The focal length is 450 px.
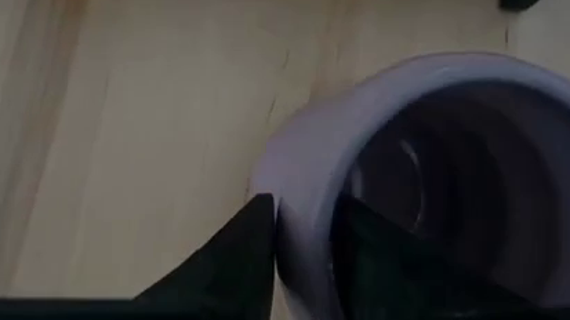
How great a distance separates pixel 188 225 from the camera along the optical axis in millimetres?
198

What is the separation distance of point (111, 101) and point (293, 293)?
142mm

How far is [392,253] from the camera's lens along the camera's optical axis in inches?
2.96

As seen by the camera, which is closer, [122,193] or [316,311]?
[316,311]

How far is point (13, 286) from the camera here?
0.19m

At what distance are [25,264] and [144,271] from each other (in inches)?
2.04

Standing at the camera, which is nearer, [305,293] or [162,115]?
[305,293]

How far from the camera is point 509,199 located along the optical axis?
136 millimetres

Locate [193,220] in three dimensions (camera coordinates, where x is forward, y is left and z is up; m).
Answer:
(0.199, 0.041, -0.027)

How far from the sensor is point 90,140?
0.20 metres

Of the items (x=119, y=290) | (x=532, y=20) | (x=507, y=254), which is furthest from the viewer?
(x=532, y=20)

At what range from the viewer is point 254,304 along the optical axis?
6.9cm

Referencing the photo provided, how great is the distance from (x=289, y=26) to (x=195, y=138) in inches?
2.69

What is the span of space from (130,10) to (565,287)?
19.7cm

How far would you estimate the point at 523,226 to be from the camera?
0.433ft

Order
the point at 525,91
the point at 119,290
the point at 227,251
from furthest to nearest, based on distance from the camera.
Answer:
the point at 119,290
the point at 525,91
the point at 227,251

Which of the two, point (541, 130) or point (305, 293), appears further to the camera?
point (541, 130)

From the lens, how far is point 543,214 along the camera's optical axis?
4.94 inches

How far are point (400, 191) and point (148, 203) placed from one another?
0.11 m

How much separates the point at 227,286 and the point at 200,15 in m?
0.17

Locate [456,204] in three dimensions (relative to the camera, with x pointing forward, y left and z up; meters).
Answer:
(0.159, -0.060, -0.016)

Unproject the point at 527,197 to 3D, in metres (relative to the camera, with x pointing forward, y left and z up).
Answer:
(0.129, -0.069, -0.011)

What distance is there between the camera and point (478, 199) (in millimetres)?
149
